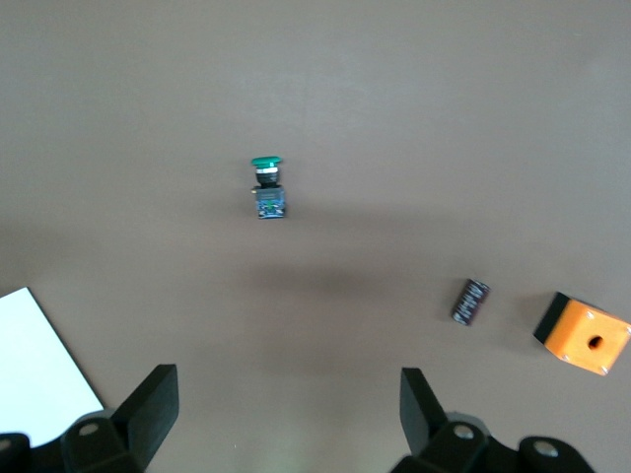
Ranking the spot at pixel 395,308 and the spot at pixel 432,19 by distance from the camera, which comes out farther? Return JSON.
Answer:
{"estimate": "spot at pixel 395,308"}
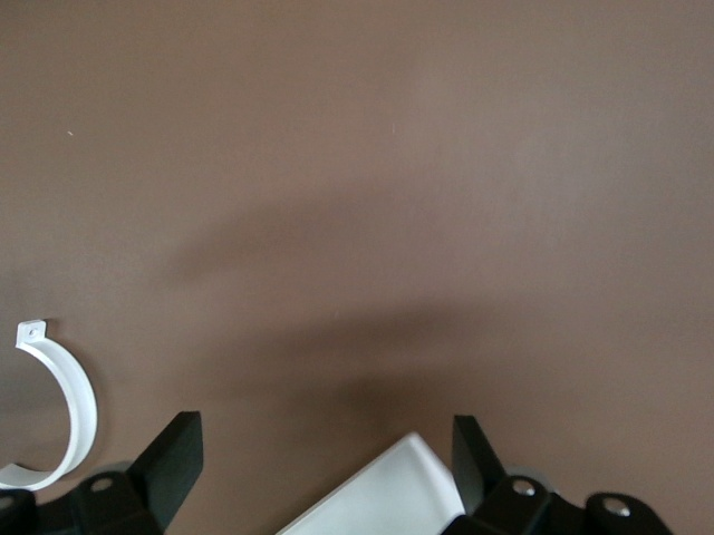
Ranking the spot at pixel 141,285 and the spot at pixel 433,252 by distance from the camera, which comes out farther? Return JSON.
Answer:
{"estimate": "spot at pixel 141,285"}
